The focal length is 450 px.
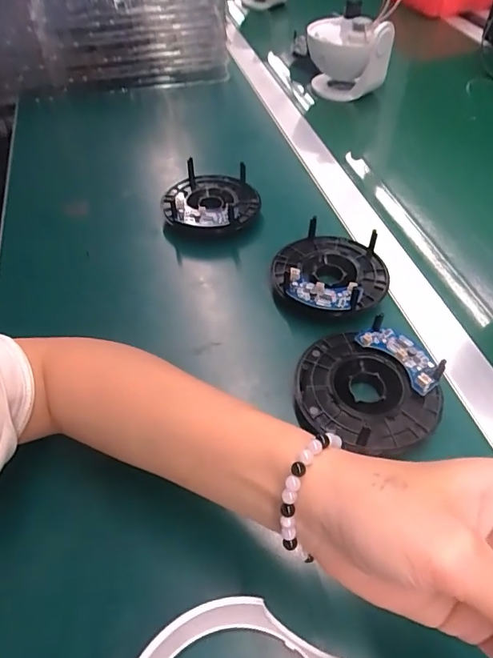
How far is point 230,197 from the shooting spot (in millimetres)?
477

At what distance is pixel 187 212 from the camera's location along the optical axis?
1.460 ft

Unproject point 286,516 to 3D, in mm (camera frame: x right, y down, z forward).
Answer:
(16, 72, 175)

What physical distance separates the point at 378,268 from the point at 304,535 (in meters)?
0.285

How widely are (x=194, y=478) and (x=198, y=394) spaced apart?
0.040 meters

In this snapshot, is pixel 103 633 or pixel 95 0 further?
pixel 95 0

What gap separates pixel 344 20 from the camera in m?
0.660

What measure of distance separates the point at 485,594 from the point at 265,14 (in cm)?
117.0

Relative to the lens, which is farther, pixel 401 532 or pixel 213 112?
pixel 213 112

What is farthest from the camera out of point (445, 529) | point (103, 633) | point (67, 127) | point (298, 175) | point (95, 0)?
point (67, 127)

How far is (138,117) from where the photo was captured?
26.94 inches

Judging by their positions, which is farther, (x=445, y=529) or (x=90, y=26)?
(x=90, y=26)

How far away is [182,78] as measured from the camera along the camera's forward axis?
68.6 cm

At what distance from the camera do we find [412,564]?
13.6 centimetres

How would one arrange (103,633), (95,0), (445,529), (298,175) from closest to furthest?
1. (445,529)
2. (103,633)
3. (298,175)
4. (95,0)

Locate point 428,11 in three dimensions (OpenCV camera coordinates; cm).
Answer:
(38.9, -67.9, 97.2)

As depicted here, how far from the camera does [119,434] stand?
25.4 centimetres

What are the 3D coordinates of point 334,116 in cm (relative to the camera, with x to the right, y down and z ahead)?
(14.0, -33.7, 72.2)

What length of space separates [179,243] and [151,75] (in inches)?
14.43

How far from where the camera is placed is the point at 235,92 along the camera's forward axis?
666mm

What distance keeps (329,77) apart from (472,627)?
755mm

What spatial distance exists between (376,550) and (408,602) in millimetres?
37

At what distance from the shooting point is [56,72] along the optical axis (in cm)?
65.4
